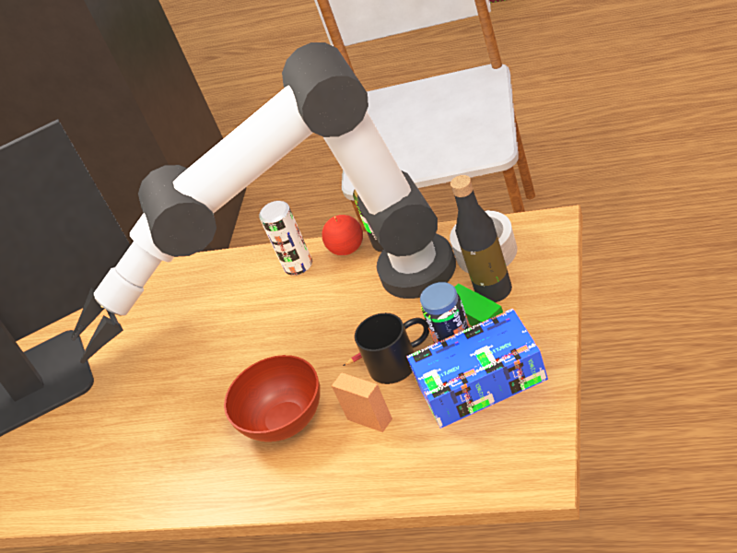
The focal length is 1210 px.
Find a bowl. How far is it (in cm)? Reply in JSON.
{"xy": [273, 398], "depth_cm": 189.3}
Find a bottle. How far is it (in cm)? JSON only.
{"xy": [479, 243], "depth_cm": 182.7}
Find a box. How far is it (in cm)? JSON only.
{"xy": [477, 368], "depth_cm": 173.8}
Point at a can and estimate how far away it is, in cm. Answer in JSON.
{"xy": [286, 238], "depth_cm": 203.2}
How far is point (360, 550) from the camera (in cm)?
276.8
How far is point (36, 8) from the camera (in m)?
3.03
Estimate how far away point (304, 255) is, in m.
2.07
